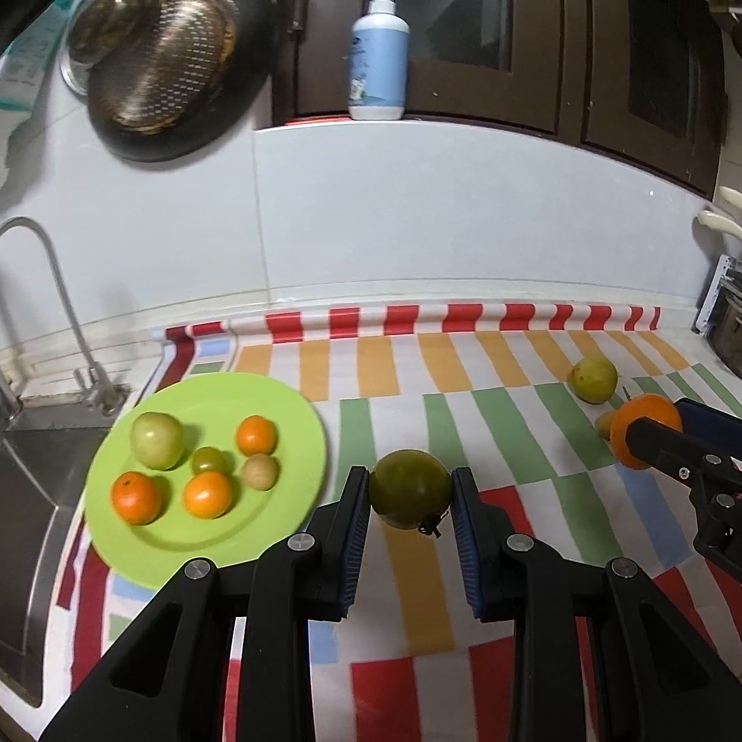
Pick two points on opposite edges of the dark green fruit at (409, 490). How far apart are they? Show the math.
Actual span ≈ 2.8 cm
Edges: (400, 530), (419, 449)
Span in the image = √((419 − 400)² + (530 − 449)²) = 83 px
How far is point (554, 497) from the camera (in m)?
0.245
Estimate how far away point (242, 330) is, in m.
0.374
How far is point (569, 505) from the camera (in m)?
0.239
